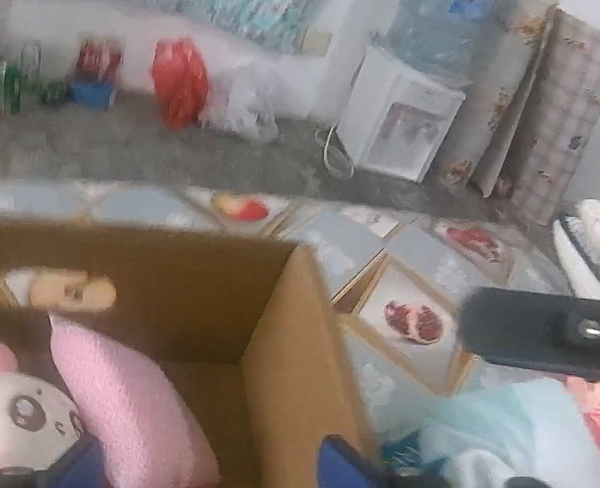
Distance from pixel <285, 10> to pixel <340, 264> in mm? A rough figure will do.
Around 1336mm.
Of pixel <436, 174> and pixel <114, 302>, which lies nearer to the camera?
Pixel <114, 302>.
From where this photo was taken, how far away is pixel <175, 328> in mm? A rough figure will do.
Around 341mm.
